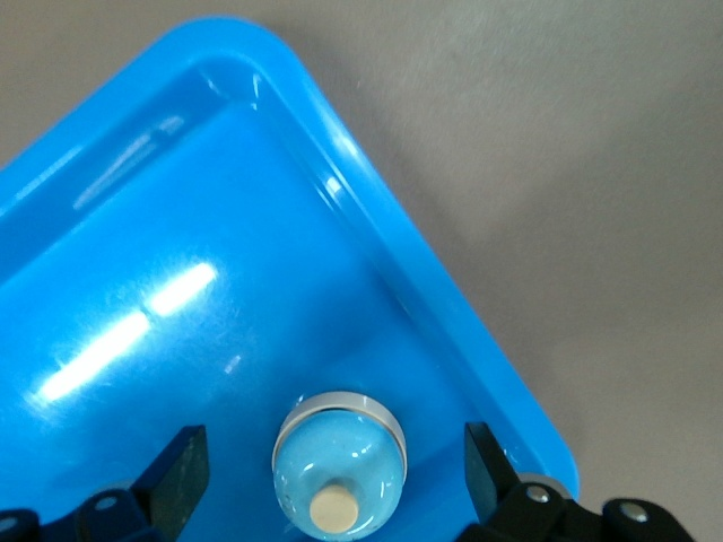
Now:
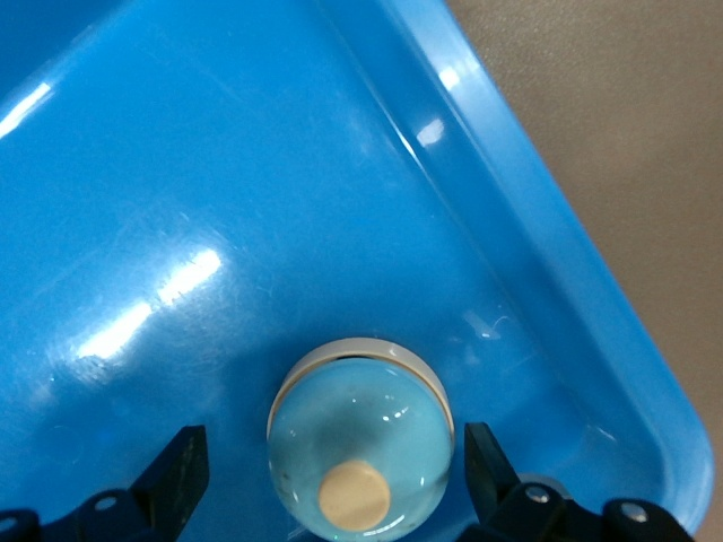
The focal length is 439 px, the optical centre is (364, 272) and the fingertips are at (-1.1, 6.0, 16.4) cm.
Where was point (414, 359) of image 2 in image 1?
[377, 407]
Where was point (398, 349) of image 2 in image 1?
[366, 400]
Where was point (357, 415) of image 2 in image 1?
[335, 454]
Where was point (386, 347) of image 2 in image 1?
[358, 400]
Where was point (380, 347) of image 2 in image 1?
[353, 400]
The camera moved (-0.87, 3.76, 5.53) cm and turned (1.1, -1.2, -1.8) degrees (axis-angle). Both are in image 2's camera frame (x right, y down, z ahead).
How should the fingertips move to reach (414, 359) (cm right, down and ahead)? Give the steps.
In image 1: (377, 407)
Lens distortion: small
With the camera's turn undone = (377, 407) rotated by (-1.1, 1.2, 1.8) degrees = (382, 417)
Disparity in y = 417 − 359 = 58 px
Pixels from centre = 417 − 272 = 145 px
Depth = (focal length × move down − pixels from centre × move ahead) ÷ disparity = (439 × 3.76 − 145 × 5.53) ÷ 58 = (1650.64 − 801.85) ÷ 58 = 848.79 ÷ 58 = 14.6 cm
Right of the camera = (x − centre x) × depth ÷ focal length = (414 − 364) × 14.6 ÷ 439 = 1.7 cm
Down from the camera = (y − centre y) × depth ÷ focal length = (359 − 272) × 14.6 ÷ 439 = 2.9 cm
From the fingertips = (right, down, depth) − fingertips = (1.7, 2.9, 14.6) − (-1.1, 6.0, 16.4) = (2.8, -3.1, -1.8) cm
If I closed now, would that point be between the fingertips? no
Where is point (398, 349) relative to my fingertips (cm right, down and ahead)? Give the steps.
In image 1: (366, 400)
Lens distortion: small
With the camera's turn undone = (366, 400) rotated by (-1.1, 1.2, 1.8) degrees = (371, 409)
Disparity in y = 409 − 349 = 60 px
Pixels from centre = 409 − 272 = 137 px
Depth = (focal length × move down − pixels from centre × move ahead) ÷ disparity = (439 × 3.76 − 137 × 5.53) ÷ 60 = (1650.64 − 757.61) ÷ 60 = 893.03 ÷ 60 = 14.9 cm
Right of the camera = (x − centre x) × depth ÷ focal length = (398 − 364) × 14.9 ÷ 439 = 1.2 cm
Down from the camera = (y − centre y) × depth ÷ focal length = (349 − 272) × 14.9 ÷ 439 = 2.6 cm
From the fingertips = (right, down, depth) − fingertips = (1.2, 2.6, 14.9) − (-1.1, 6.0, 16.4) = (2.3, -3.4, -1.5) cm
If I closed now, would that point be between the fingertips? no
